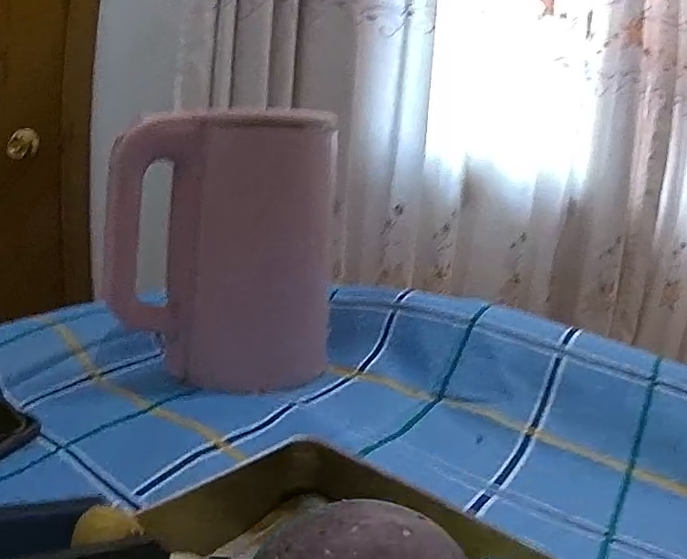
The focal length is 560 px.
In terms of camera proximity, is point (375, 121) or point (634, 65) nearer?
point (375, 121)

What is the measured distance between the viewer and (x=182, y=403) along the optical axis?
1.267 ft

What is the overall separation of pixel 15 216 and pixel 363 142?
673mm

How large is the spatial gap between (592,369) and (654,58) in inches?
49.16

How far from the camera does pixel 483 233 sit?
1255 mm

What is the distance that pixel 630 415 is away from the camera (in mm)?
355

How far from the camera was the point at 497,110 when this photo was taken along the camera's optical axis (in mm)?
1191

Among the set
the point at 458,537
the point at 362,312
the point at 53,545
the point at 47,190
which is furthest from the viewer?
the point at 47,190

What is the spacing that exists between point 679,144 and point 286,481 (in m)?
1.550

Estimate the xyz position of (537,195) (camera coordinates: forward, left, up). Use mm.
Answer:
(1254, -446, 214)

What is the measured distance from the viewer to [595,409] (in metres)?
0.369

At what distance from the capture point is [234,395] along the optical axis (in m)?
0.406

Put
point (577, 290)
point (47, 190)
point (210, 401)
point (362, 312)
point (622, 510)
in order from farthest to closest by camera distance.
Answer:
1. point (577, 290)
2. point (47, 190)
3. point (362, 312)
4. point (210, 401)
5. point (622, 510)

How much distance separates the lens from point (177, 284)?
415 millimetres

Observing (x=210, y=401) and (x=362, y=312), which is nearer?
(x=210, y=401)

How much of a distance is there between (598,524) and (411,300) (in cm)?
26.8

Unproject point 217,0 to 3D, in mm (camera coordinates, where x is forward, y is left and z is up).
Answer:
(877, 212, 499)

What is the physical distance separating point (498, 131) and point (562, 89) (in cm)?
22.0

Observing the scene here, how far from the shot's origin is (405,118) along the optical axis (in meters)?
1.076

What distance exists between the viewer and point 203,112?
0.383 m

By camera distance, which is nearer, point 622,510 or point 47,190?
point 622,510

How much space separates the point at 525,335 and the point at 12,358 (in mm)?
413

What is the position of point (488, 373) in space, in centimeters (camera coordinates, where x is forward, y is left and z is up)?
(41.8, -11.2, -7.0)
